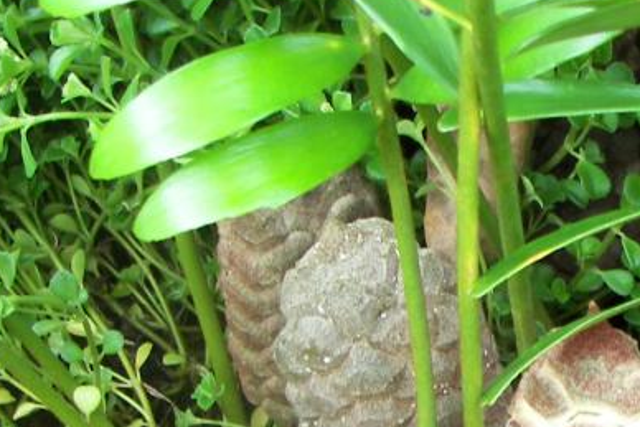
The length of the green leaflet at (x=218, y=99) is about 9 cm.
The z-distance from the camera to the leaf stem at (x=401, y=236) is 79 cm.
